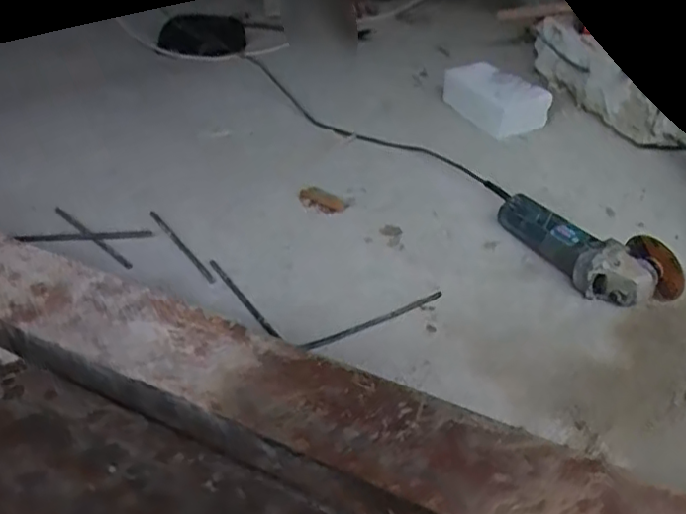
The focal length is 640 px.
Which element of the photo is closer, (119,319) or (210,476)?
(210,476)

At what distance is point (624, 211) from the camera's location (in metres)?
1.038

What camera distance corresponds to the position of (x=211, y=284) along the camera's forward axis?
87.5 centimetres

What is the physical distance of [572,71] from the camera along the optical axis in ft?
4.342

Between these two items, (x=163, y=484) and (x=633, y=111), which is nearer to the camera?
(x=163, y=484)

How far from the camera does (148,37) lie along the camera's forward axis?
5.187ft

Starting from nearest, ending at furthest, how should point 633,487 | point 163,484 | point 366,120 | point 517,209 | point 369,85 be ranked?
point 163,484 < point 633,487 < point 517,209 < point 366,120 < point 369,85

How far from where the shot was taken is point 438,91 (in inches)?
55.38

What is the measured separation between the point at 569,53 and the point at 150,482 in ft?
3.946

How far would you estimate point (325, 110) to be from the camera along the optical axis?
128.0 cm

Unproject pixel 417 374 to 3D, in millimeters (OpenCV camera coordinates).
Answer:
(90, 142, 771)

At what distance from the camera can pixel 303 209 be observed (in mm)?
1013

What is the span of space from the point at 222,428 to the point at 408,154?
690 mm

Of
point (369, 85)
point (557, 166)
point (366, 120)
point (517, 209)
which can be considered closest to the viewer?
point (517, 209)

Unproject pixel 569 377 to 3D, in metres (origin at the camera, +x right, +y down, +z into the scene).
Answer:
(0.272, 0.145, 0.766)

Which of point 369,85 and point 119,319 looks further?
point 369,85

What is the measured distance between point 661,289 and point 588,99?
58.3 centimetres

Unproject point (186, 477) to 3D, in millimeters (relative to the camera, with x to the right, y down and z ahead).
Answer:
(-121, 171, 492)

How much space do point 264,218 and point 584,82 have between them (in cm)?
75.2

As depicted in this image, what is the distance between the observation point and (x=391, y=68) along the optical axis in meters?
1.458

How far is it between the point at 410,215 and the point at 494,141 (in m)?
0.297

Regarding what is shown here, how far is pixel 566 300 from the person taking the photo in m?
0.869

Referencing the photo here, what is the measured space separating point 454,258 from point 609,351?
0.255 m
